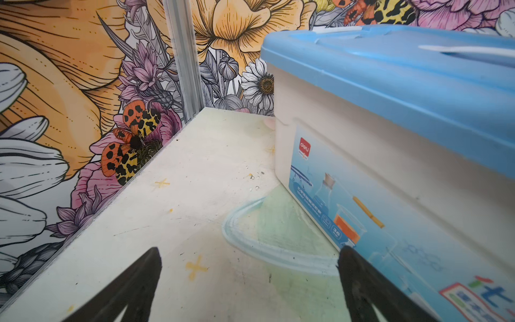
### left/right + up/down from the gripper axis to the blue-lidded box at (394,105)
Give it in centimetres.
Right: 6.7 centimetres / up: 6.9 centimetres

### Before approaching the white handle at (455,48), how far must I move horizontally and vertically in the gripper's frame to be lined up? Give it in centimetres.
Right: 15.8 centimetres / up: 9.4 centimetres

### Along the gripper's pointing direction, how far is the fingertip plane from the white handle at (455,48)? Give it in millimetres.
Approximately 98 millimetres

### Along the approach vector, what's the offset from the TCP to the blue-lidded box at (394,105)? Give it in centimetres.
Approximately 2.3 centimetres

